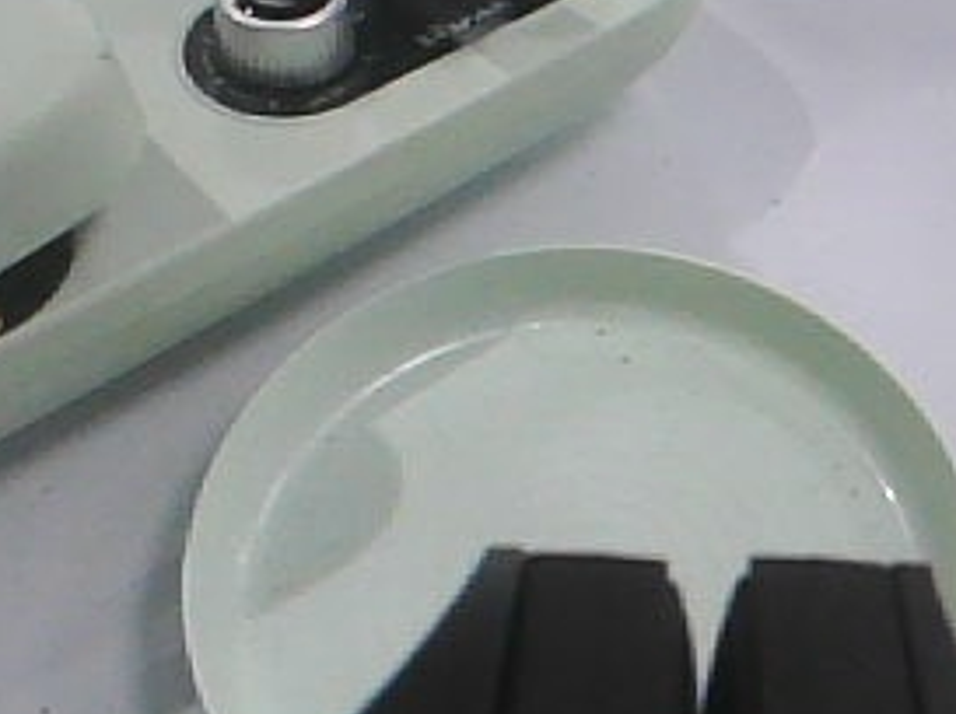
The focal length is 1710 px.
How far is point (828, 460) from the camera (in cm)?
44.1
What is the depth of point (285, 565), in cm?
40.4
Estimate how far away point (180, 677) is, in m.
0.388
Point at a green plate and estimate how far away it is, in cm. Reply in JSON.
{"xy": [649, 404], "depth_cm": 44.7}
